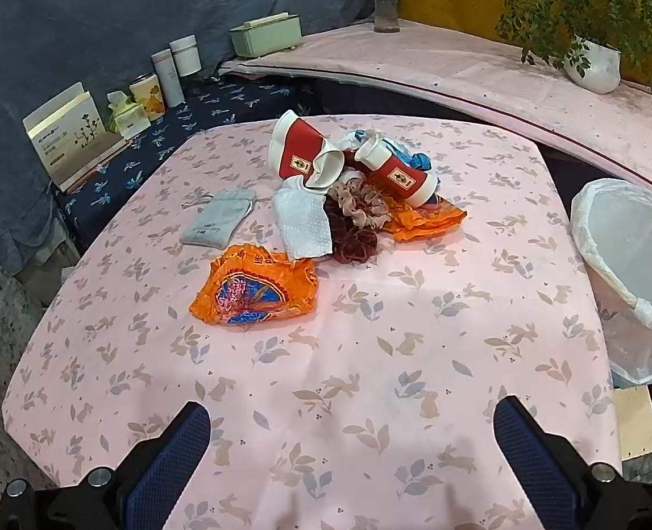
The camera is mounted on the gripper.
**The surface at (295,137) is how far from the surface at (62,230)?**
86.6cm

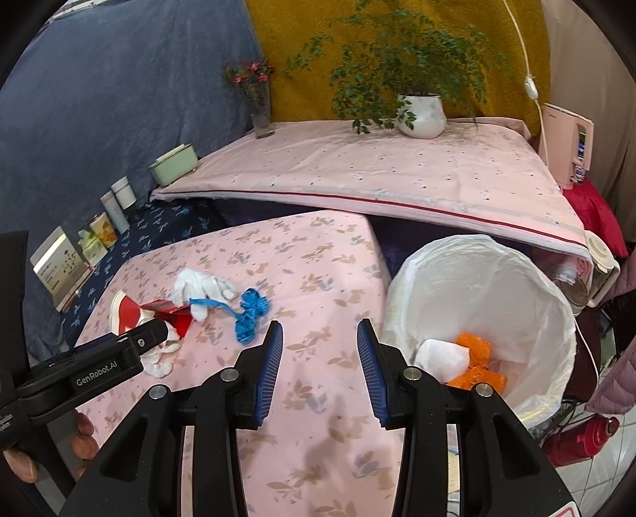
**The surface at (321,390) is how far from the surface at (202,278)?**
23.3cm

